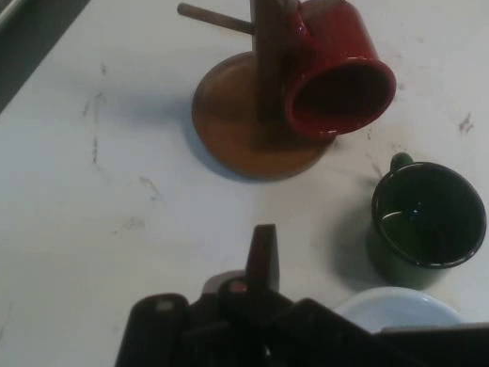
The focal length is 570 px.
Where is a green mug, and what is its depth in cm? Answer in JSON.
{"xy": [429, 217], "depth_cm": 48.7}
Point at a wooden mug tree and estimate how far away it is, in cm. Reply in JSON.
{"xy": [263, 55], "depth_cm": 46.8}
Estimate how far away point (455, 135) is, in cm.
57.8
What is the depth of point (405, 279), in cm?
47.1
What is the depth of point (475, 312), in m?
0.48
